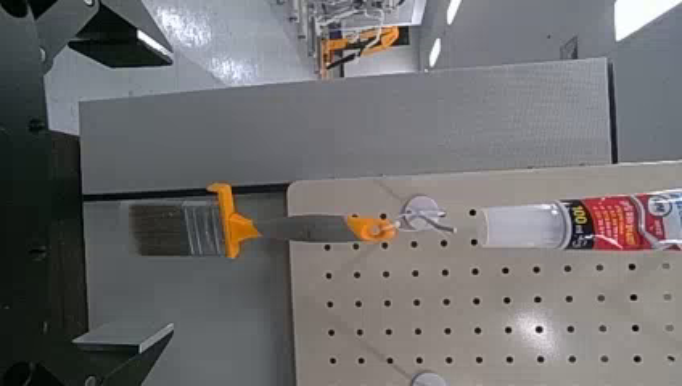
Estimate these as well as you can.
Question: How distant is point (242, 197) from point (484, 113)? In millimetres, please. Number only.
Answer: 269

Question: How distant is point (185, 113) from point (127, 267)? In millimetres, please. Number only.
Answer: 184

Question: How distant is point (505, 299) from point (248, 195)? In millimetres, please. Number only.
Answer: 281

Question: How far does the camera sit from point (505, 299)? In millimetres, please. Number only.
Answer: 337

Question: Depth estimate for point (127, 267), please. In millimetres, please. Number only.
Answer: 387

